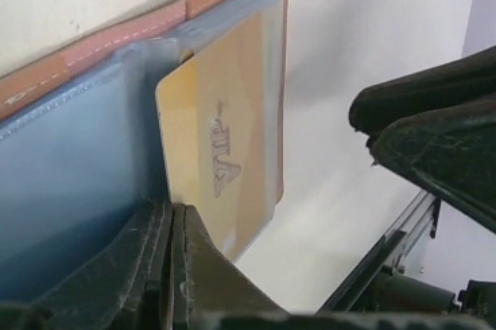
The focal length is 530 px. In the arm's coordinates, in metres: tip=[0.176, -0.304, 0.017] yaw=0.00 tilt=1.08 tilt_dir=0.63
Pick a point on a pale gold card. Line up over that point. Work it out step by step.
Pale gold card: pixel (210, 107)
Going straight down, the gripper lands at: (147, 200)
Offset right in the picture ≈ 0.014 m
Offset up in the picture ≈ 0.027 m
Picture right, in the arm's axes = (cos(yaw), sin(yaw)) = (cos(0.00), sin(0.00)) = (1.000, 0.000)
Picture up, in the arm's axes = (-sin(yaw), cos(yaw)) = (0.000, 1.000)
Move = offset right × picture right + offset up × picture up = 0.014 × (1.000, 0.000) + 0.027 × (0.000, 1.000) = (0.014, 0.027) m
Target = tip + move = (0.176, -0.304) + (0.014, 0.027) = (0.190, -0.277) m
Distance to move = √(0.014² + 0.027²) = 0.030 m
Lined up already (within 0.02 m)? 0.030 ≥ 0.02, so no
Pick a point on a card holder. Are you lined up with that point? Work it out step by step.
Card holder: pixel (19, 206)
Going straight down, the gripper lands at: (147, 200)
Offset right in the picture ≈ -0.051 m
Offset up in the picture ≈ 0.021 m
Picture right, in the arm's axes = (cos(yaw), sin(yaw)) = (cos(0.00), sin(0.00)) = (1.000, 0.000)
Picture up, in the arm's axes = (-sin(yaw), cos(yaw)) = (0.000, 1.000)
Move = offset right × picture right + offset up × picture up = -0.051 × (1.000, 0.000) + 0.021 × (0.000, 1.000) = (-0.051, 0.021) m
Target = tip + move = (0.176, -0.304) + (-0.051, 0.021) = (0.125, -0.283) m
Distance to move = √((-0.051)² + 0.021²) = 0.055 m
Lined up (within 0.02 m)? 0.055 ≥ 0.02, so no
